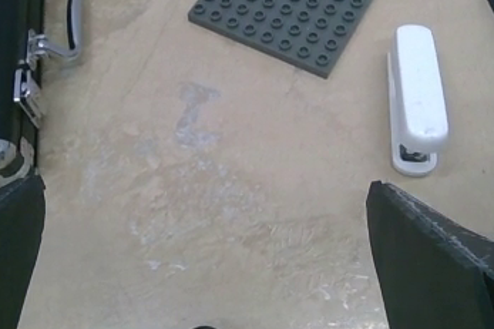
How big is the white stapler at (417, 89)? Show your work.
True size ≈ 10.8 cm
Opposite edges: (414, 24), (421, 175)
Apparent size = √((421 - 414)² + (175 - 24)²) = 151 px
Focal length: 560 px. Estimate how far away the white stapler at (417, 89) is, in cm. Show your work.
Depth = focal length × true size / apparent size = 560 × 10.8 / 151 = 40.1 cm
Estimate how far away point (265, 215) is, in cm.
37.5
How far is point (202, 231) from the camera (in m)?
0.373
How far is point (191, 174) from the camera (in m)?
0.395
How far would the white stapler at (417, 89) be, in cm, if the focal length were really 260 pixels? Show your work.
Depth = focal length × true size / apparent size = 260 × 10.8 / 151 = 18.6 cm
